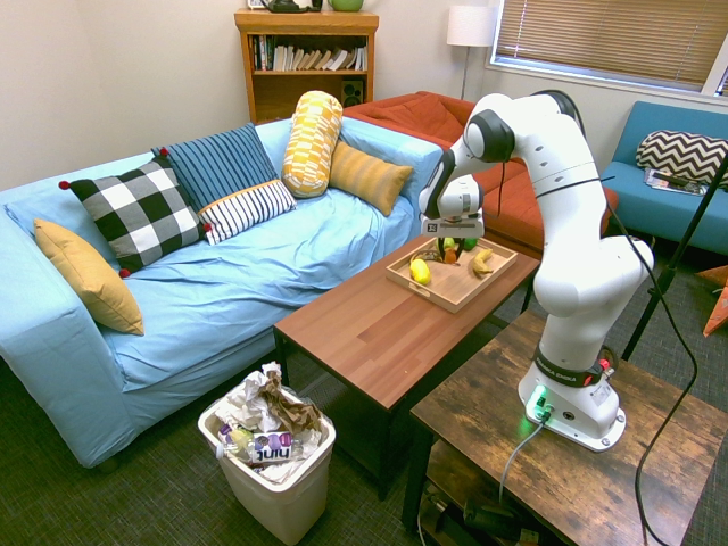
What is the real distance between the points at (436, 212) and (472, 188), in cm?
12.4
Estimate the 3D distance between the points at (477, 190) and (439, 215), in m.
0.125
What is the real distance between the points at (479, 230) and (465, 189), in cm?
21.3
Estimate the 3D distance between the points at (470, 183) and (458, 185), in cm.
3.3
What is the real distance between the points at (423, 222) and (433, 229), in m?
0.041
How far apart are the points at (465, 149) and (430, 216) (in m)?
0.238
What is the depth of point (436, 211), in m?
1.241
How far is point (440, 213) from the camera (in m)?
1.251
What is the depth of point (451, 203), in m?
1.244
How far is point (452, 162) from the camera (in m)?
1.106
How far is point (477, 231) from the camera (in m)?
1.428
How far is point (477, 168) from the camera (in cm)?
109.4
